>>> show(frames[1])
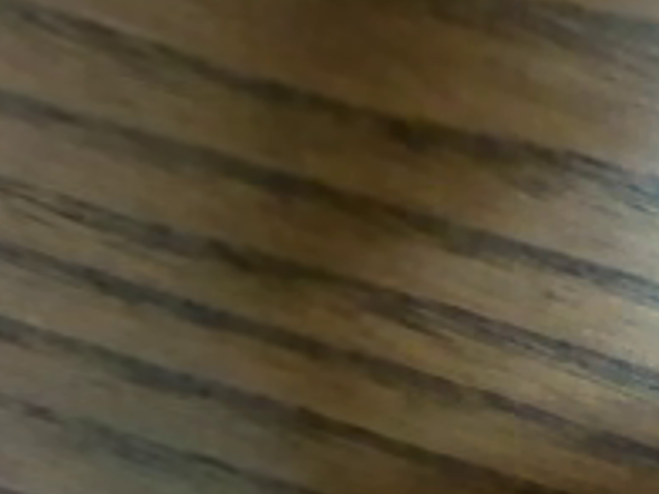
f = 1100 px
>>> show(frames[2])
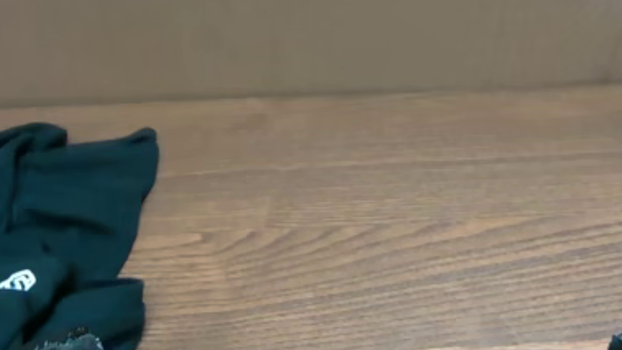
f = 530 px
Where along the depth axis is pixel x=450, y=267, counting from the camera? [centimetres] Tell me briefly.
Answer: About 35.8 centimeters.
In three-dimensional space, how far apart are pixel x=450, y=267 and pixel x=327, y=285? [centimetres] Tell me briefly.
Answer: Around 8.5 centimeters.
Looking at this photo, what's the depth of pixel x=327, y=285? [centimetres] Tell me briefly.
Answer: Its depth is about 35.1 centimeters.
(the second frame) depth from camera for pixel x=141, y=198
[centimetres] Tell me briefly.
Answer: The depth is 44.7 centimeters.
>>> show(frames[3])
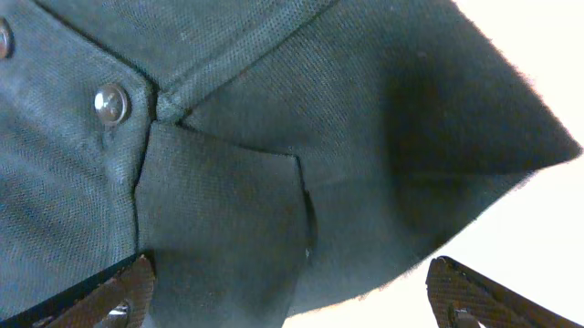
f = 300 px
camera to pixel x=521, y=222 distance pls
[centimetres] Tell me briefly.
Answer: That's 11.1 centimeters.
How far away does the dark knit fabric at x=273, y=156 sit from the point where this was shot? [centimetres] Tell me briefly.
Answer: Somewhere near 10.4 centimeters.
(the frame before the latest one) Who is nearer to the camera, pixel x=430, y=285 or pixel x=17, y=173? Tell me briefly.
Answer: It's pixel x=430, y=285.
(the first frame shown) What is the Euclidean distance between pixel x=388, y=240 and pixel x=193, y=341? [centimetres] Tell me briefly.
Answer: It's about 1.8 centimeters.
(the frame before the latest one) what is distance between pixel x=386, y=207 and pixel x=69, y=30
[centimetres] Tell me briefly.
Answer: I get 39.6 centimeters.
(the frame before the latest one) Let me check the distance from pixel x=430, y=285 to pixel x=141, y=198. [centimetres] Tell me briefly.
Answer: Somewhere around 24.4 centimeters.
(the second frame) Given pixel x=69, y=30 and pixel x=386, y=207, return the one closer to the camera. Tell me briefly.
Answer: Pixel x=386, y=207.
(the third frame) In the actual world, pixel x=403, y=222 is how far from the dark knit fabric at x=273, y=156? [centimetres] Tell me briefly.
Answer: The distance is about 5.4 centimeters.
